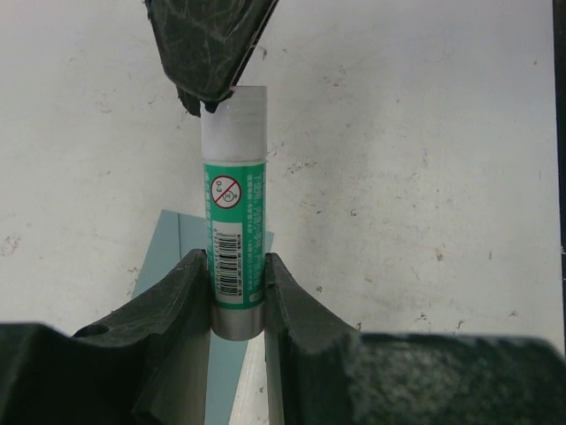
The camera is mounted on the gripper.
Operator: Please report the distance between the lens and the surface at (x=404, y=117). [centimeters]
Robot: 40.1 cm
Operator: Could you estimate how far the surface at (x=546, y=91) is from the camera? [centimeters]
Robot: 41.2 cm
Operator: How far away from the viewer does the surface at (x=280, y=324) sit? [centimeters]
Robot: 8.1 cm
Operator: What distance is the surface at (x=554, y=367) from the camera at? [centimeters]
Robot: 3.4 cm
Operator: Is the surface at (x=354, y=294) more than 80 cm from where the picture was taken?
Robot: no
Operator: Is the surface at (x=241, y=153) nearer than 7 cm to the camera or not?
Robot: no
